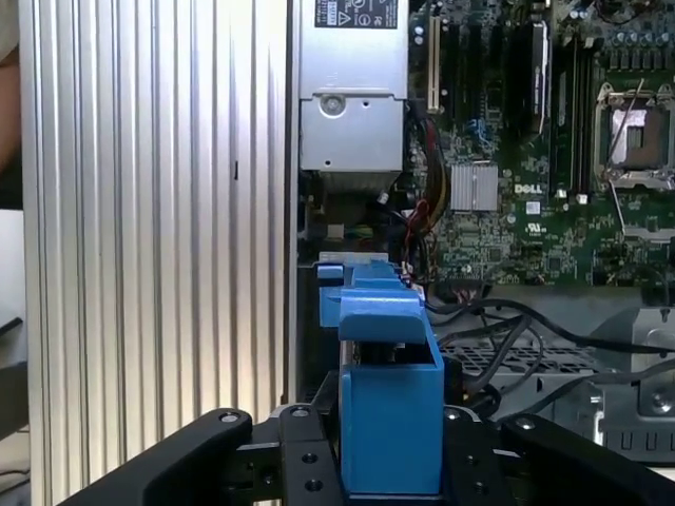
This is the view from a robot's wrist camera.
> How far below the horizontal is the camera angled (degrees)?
89
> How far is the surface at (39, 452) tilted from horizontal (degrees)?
0
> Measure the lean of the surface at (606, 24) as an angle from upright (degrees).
82
